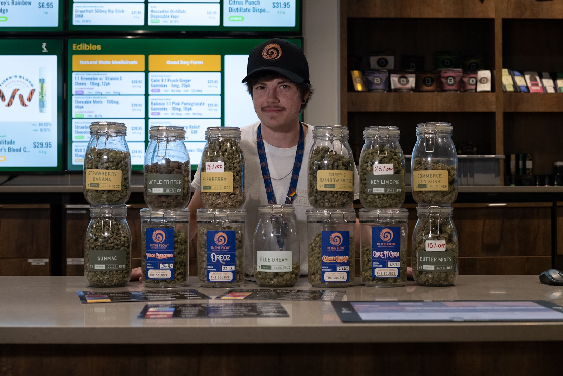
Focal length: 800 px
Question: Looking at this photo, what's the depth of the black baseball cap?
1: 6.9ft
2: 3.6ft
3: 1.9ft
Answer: 1

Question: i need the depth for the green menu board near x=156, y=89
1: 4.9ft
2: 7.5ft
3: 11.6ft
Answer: 3

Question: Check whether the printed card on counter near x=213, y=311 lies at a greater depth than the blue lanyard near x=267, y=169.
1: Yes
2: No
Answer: 2

